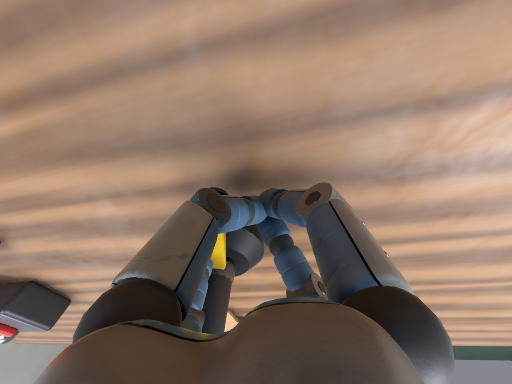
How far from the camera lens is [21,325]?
32.9 cm

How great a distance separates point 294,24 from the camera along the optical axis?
0.108m

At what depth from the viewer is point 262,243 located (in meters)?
0.207

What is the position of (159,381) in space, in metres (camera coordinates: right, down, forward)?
(-0.016, 0.031, 0.032)

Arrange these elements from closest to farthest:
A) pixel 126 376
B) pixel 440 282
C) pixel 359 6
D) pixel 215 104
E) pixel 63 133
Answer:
1. pixel 126 376
2. pixel 359 6
3. pixel 215 104
4. pixel 63 133
5. pixel 440 282

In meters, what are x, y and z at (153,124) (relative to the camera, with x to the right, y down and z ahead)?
(-0.080, -0.053, 0.150)

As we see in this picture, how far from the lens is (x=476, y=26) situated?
0.342 ft

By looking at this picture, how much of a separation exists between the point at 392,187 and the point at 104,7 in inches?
9.46

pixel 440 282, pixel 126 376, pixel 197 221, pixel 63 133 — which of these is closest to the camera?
pixel 126 376

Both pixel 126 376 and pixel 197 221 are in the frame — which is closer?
pixel 126 376

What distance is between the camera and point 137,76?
130mm

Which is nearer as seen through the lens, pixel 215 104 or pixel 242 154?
pixel 215 104

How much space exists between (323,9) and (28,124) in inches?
9.14

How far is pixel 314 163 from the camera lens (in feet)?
0.534

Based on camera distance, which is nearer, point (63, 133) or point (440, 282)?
point (63, 133)

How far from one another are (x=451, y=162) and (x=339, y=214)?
153 mm

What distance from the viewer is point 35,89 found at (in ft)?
0.456

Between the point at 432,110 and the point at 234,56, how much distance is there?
0.138m

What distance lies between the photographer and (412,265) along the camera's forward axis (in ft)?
0.806

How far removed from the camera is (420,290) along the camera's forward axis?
284 millimetres

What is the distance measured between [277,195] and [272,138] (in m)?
0.051

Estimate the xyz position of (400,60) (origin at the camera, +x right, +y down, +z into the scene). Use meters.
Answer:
(0.087, -0.079, 0.116)

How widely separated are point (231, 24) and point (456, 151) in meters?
0.185
